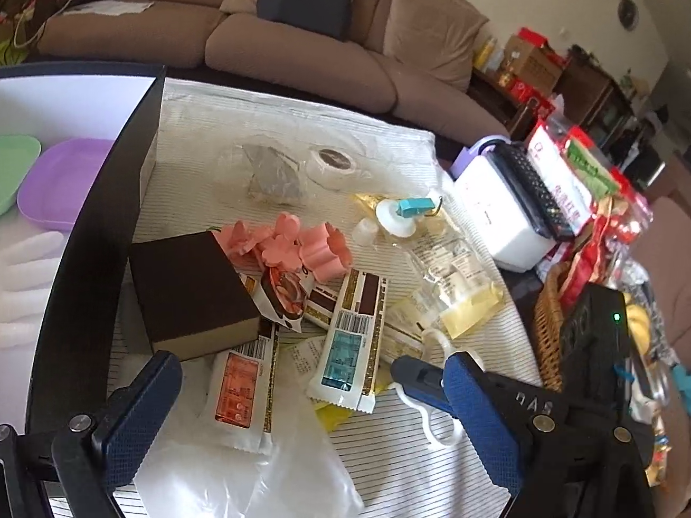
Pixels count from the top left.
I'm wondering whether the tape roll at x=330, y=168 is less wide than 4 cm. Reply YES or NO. NO
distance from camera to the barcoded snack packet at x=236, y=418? Roughly 16.5 cm from the viewpoint.
